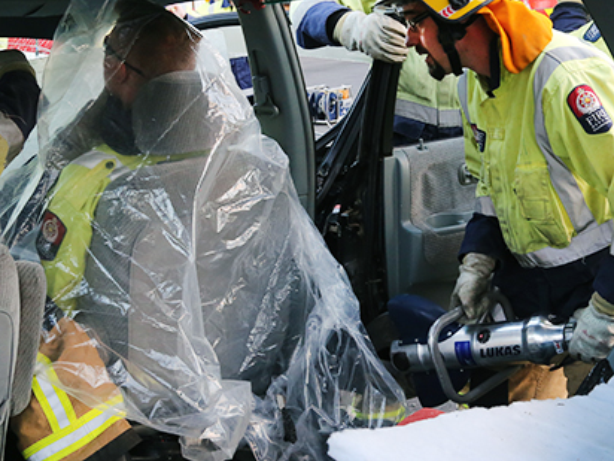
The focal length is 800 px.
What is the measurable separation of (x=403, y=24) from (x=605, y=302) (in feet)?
4.65

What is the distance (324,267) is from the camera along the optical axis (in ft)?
9.12

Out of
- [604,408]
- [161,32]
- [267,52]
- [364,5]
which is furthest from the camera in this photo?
[364,5]

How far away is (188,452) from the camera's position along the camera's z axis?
2.32m

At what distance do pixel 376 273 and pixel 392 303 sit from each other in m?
0.39

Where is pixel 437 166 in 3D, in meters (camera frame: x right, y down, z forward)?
(0.60, -0.29, 3.65)

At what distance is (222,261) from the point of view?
2.52m

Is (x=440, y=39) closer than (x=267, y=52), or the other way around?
(x=440, y=39)

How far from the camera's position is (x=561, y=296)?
279cm

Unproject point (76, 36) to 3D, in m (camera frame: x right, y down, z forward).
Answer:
(-0.69, -0.58, 2.49)

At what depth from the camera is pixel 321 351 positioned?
8.94ft

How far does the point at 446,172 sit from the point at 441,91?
56 centimetres

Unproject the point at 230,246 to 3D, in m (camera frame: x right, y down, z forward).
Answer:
(-0.23, 0.05, 2.53)

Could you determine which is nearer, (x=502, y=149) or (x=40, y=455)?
(x=40, y=455)

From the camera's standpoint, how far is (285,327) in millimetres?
2748

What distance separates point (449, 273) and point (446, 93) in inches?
39.2

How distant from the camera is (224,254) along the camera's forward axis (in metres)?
2.52

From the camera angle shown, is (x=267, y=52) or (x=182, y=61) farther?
(x=267, y=52)

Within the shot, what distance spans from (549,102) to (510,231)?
0.53m

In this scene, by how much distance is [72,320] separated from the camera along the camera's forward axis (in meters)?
2.27

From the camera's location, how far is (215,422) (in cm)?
234

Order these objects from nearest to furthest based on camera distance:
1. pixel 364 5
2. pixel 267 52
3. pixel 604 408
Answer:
pixel 604 408, pixel 267 52, pixel 364 5

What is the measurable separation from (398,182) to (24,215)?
1611 mm
